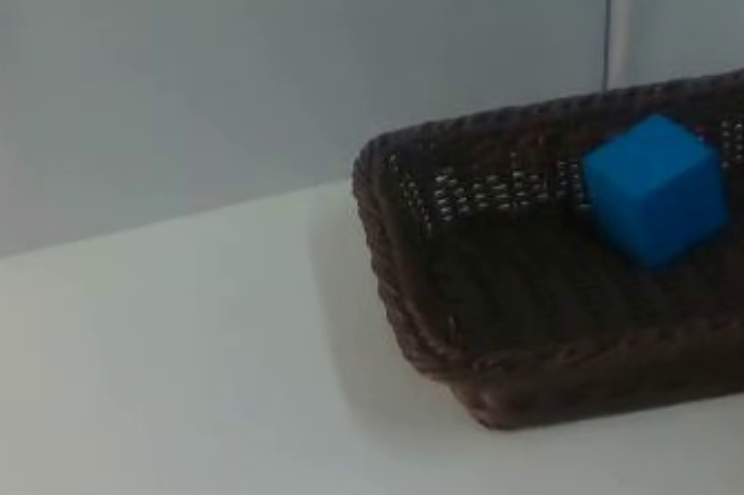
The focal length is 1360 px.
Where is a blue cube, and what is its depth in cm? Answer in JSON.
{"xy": [656, 178], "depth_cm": 68.3}
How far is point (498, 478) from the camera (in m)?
0.639
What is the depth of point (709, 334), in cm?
60.3
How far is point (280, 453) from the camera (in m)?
0.663
